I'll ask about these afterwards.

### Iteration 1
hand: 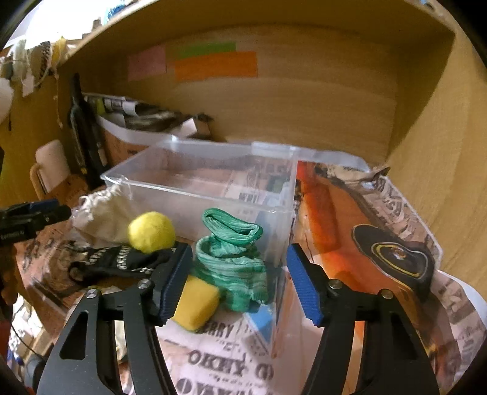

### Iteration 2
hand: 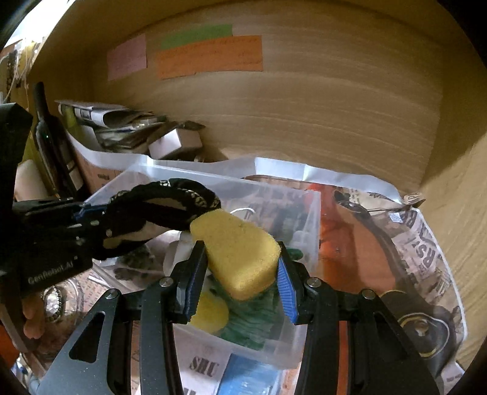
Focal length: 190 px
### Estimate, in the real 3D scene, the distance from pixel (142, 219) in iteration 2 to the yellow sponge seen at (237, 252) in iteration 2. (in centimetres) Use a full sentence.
The Euclidean distance from pixel (142, 219) in iteration 2 to the yellow sponge seen at (237, 252) in iteration 2 measures 8.2 cm.

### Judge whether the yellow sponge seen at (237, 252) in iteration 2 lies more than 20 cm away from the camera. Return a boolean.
False

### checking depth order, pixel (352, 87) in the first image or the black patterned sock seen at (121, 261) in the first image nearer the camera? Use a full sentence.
Between pixel (352, 87) in the first image and the black patterned sock seen at (121, 261) in the first image, the one closer to the camera is the black patterned sock seen at (121, 261) in the first image.

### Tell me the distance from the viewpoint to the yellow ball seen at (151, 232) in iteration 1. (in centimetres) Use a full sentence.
The yellow ball seen at (151, 232) in iteration 1 is at a depth of 16.1 cm.

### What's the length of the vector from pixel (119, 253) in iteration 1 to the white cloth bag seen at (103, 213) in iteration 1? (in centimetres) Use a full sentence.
Between pixel (119, 253) in iteration 1 and the white cloth bag seen at (103, 213) in iteration 1, the distance is 5.1 cm.

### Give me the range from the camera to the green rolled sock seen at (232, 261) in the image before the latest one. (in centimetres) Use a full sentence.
The camera sees the green rolled sock seen at (232, 261) in the image before the latest one at a depth of 16.1 cm.

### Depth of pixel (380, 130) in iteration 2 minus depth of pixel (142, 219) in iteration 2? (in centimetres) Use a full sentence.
From the camera, pixel (380, 130) in iteration 2 is more distant than pixel (142, 219) in iteration 2 by 8.3 cm.

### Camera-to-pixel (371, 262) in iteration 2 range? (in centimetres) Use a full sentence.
From the lens, pixel (371, 262) in iteration 2 is about 18.7 cm away.

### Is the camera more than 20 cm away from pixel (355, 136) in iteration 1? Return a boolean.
True

